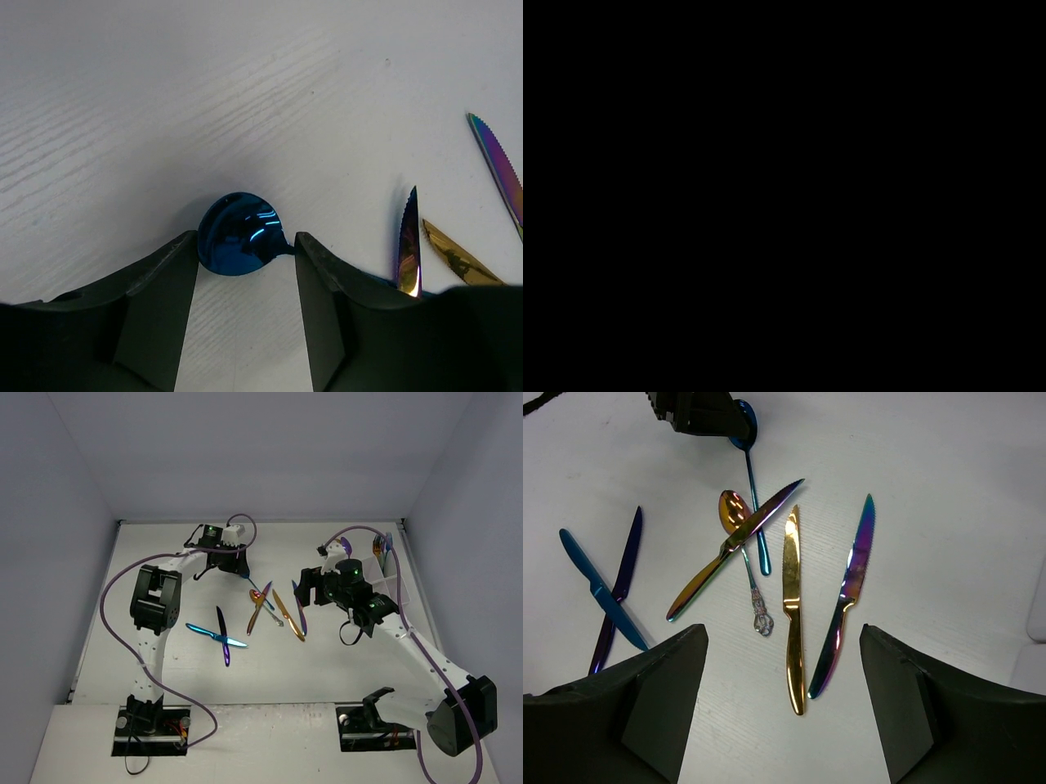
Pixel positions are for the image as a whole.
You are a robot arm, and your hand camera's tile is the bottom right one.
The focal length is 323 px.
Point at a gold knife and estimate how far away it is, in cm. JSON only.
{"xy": [790, 613], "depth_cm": 33.1}
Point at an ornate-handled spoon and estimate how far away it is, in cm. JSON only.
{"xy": [749, 584], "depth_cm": 35.0}
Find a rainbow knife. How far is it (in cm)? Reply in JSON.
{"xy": [850, 596], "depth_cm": 32.2}
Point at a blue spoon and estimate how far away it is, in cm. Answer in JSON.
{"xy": [754, 498], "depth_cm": 36.3}
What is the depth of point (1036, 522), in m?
0.30
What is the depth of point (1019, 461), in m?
0.31
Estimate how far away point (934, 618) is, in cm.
30.3
